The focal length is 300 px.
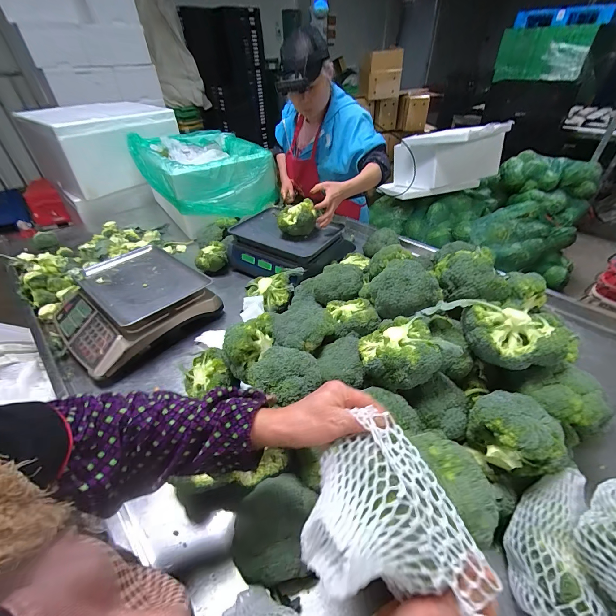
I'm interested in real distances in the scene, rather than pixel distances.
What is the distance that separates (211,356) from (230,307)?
28.8 centimetres

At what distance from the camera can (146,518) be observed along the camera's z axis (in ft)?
1.618

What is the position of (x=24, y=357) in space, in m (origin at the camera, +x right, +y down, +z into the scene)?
(-0.702, 0.123, 0.747)

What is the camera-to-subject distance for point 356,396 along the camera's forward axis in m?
0.343

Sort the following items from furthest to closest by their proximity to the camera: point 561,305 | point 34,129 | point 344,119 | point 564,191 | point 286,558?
point 564,191, point 34,129, point 344,119, point 561,305, point 286,558

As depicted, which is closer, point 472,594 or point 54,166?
point 472,594

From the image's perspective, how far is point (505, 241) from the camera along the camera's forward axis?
1.660 metres

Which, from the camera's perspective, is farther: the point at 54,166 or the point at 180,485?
the point at 54,166

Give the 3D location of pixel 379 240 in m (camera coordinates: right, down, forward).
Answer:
(0.243, -0.227, 1.024)

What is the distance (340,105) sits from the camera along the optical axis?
1092 mm

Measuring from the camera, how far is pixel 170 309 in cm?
73.8

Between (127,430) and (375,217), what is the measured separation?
1963mm

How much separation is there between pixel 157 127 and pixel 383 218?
1384mm

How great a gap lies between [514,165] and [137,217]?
7.880 feet

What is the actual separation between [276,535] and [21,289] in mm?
951

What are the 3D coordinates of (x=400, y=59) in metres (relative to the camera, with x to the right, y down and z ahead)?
(0.661, -1.773, 2.157)

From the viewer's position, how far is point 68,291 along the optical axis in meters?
0.863

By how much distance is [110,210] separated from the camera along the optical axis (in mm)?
1372

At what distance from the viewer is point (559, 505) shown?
389 mm

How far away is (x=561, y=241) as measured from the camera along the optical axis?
177.9cm

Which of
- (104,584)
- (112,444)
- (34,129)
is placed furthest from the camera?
(34,129)

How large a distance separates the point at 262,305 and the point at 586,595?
27.89 inches

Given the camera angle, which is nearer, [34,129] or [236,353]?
[236,353]
